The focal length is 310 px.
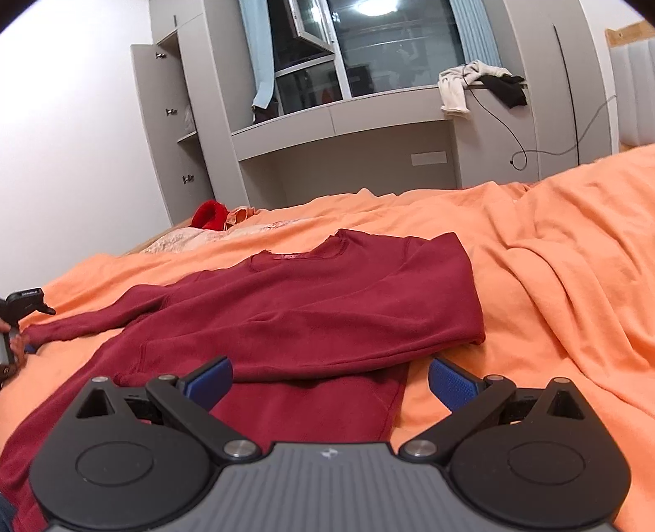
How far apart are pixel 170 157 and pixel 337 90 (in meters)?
1.430

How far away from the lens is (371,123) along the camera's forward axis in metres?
1.613

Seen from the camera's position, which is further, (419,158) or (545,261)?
(419,158)

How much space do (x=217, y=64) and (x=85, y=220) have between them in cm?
136.8

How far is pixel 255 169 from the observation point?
2.161 m

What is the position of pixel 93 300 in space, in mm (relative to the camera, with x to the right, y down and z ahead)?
(-551, 70, 565)

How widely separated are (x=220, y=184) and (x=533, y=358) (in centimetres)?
221.2

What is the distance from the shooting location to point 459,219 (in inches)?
18.39

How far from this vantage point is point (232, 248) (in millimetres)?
619

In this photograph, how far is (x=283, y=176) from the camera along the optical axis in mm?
2474

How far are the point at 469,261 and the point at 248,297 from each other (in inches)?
10.49

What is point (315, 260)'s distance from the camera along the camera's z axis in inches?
16.43

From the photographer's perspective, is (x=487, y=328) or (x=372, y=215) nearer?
(x=487, y=328)

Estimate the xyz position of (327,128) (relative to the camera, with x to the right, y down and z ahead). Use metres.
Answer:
(-0.002, -0.820, 1.705)

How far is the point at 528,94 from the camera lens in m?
1.204

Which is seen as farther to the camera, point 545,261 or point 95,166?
point 95,166

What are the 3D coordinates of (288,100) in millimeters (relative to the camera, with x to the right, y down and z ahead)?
(-343, -1442, 2389)

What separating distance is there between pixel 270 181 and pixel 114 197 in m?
1.189

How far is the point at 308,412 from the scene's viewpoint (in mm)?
185

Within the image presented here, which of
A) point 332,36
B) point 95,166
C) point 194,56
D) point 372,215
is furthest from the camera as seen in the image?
point 332,36

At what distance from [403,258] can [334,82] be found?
2410 millimetres

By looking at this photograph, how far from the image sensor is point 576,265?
8.98 inches

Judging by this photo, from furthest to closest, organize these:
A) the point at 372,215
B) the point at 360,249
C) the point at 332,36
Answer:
the point at 332,36 > the point at 372,215 > the point at 360,249
